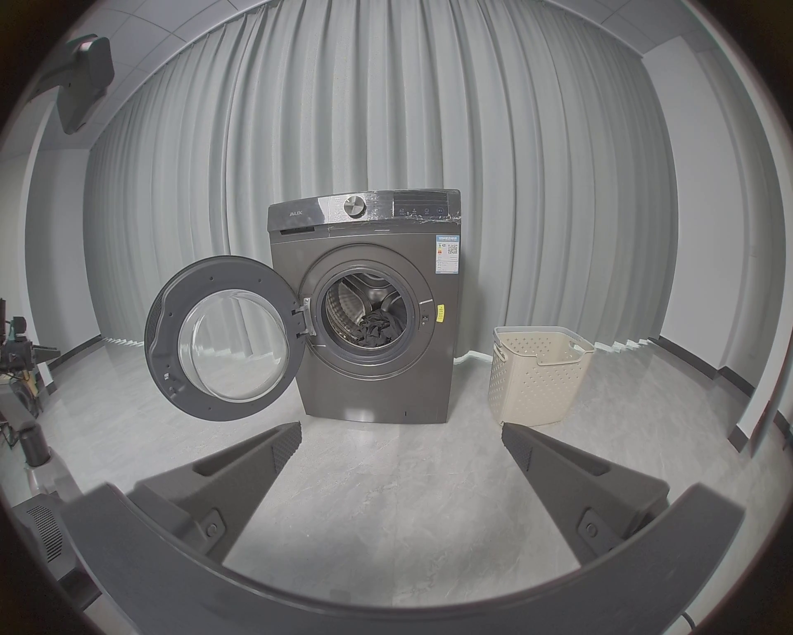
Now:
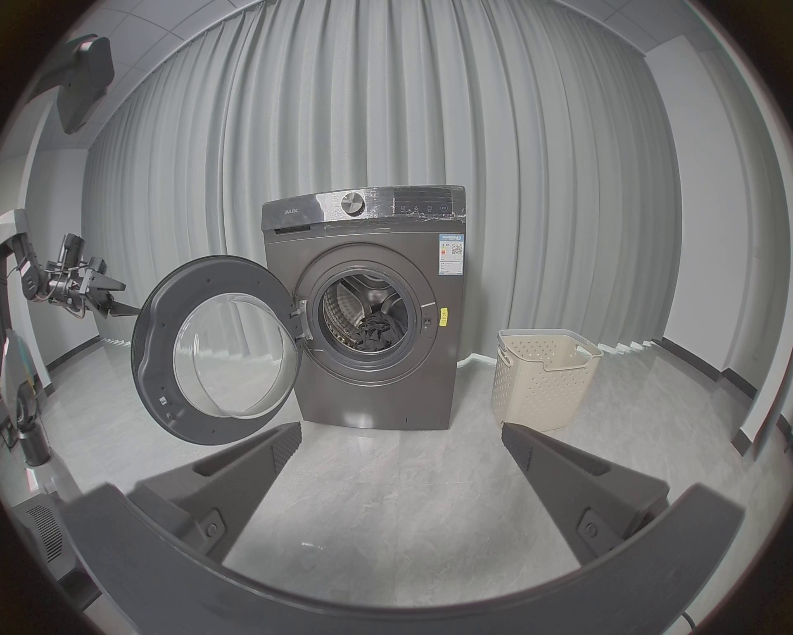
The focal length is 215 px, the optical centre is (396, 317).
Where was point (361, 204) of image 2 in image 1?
[362, 206]
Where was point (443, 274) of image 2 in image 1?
[440, 273]
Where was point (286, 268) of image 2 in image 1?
[291, 267]
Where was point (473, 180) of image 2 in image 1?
[469, 183]
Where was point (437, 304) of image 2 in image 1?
[434, 301]
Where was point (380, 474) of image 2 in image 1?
[380, 465]
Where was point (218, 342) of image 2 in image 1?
[220, 340]
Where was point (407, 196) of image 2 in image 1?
[405, 199]
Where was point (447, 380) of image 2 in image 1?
[444, 375]
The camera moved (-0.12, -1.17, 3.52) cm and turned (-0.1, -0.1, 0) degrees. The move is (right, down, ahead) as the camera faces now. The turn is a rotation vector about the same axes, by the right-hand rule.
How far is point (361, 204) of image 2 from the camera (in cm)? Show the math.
In image 1: (362, 206)
Lens distortion: too large to triangulate
Estimated depth: about 51.2 cm
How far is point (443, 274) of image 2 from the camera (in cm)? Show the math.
In image 1: (440, 273)
Lens distortion: small
With the camera's turn undone = (440, 273) rotated by (0.1, 0.1, 0) degrees = (440, 273)
Parallax in x = 440 - 443 = -3 px, too small to triangulate
Estimated depth: about 57.4 cm
